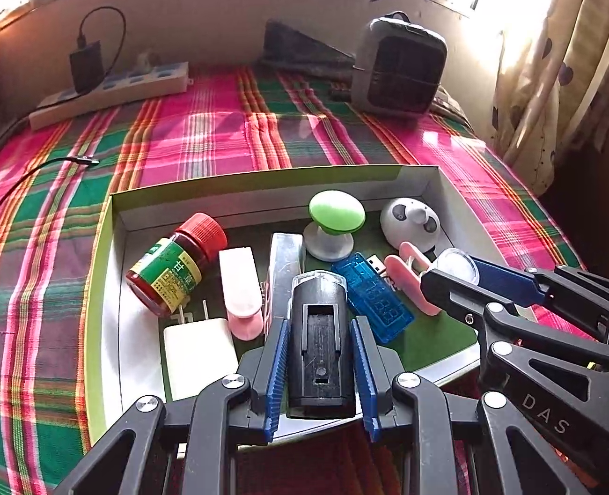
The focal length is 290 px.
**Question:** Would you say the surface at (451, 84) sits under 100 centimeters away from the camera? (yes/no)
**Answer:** yes

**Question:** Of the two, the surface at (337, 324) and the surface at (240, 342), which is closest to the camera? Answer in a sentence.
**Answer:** Between the surface at (337, 324) and the surface at (240, 342), the lens is nearest to the surface at (337, 324).

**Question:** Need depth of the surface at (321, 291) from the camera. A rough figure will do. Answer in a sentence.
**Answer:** The depth at the surface at (321, 291) is 12 centimeters.

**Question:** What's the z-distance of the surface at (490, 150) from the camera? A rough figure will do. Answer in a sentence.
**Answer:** Seen from the camera, the surface at (490, 150) lies at a depth of 36 centimeters.

